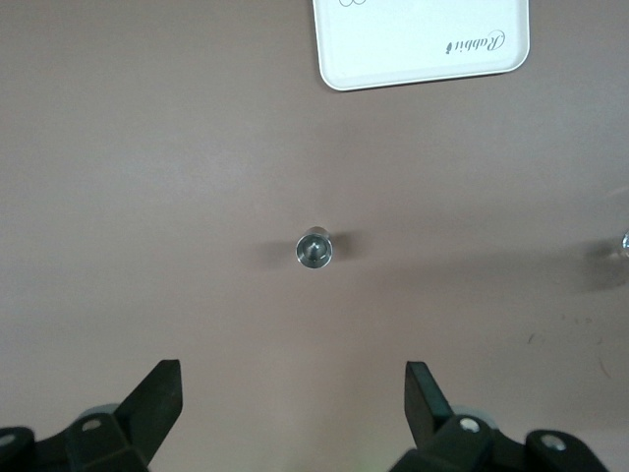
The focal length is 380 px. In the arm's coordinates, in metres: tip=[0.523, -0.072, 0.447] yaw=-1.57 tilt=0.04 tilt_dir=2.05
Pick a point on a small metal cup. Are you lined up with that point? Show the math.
Small metal cup: pixel (313, 250)
Spot straight below the gripper: (319, 259)
Offset right in the image ~ -0.008 m
Offset up in the image ~ 0.012 m
Image right, in the arm's axes = (cos(yaw), sin(yaw)) = (cos(-1.57), sin(-1.57)) = (0.001, -1.000)
Image up, in the arm's axes = (-sin(yaw), cos(yaw)) = (1.000, 0.001)
Move = offset right * image right + offset up * image up = -0.008 * (0.001, -1.000) + 0.012 * (1.000, 0.001) = (0.012, 0.008) m
Target = tip + move = (0.523, -0.072) + (0.012, 0.008) = (0.535, -0.064) m
Distance to move = sqrt(0.012**2 + 0.008**2) = 0.014 m
Lined up (within 0.02 m)? 0.014 < 0.02, so yes
